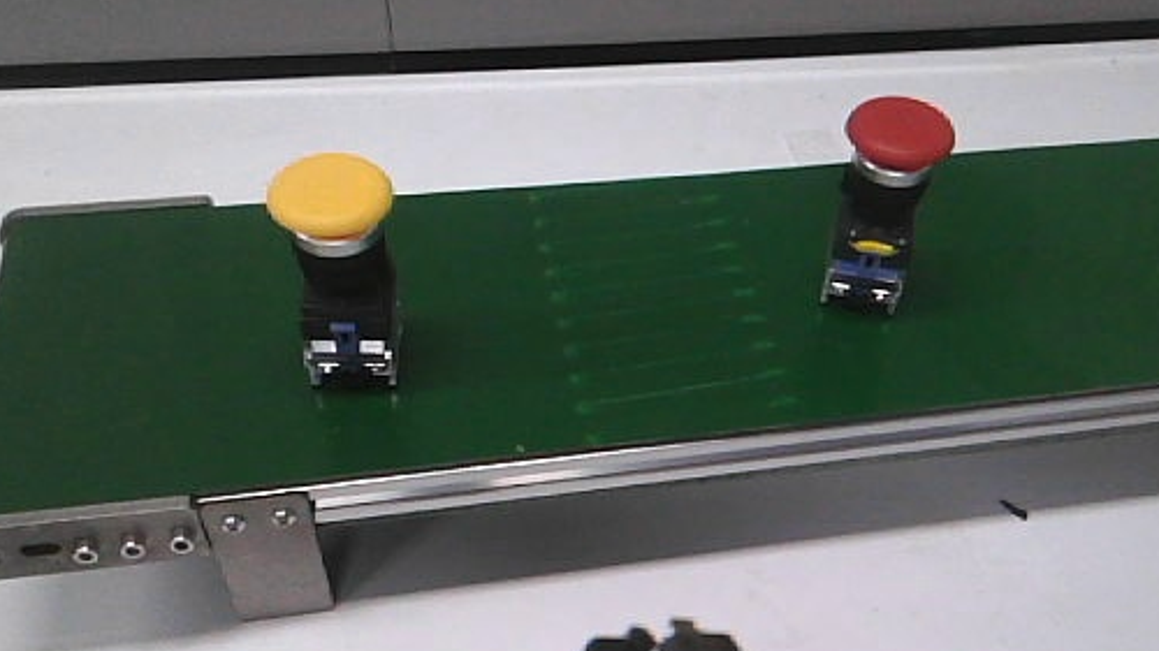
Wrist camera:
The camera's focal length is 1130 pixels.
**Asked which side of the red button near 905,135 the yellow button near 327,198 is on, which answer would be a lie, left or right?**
Right

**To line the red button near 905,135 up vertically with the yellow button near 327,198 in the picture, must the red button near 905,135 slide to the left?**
Yes

